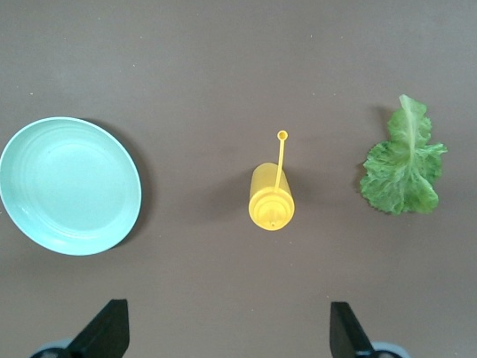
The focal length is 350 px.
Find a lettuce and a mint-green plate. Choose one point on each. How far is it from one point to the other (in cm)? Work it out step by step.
Lettuce: at (401, 165), depth ≈ 46.7 cm
Mint-green plate: at (70, 182), depth ≈ 49.1 cm
Offset across the image ≈ 46.6 cm
Depth offset = 49.1 - 46.7 = 2.4 cm
Total distance = √(offset across the image² + depth offset²) = √(46.6² + 2.4²) = 46.7 cm
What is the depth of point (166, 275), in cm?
53.2
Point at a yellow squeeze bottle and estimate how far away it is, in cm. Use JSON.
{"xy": [272, 204], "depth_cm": 34.4}
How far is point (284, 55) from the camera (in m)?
0.452
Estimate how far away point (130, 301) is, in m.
0.545
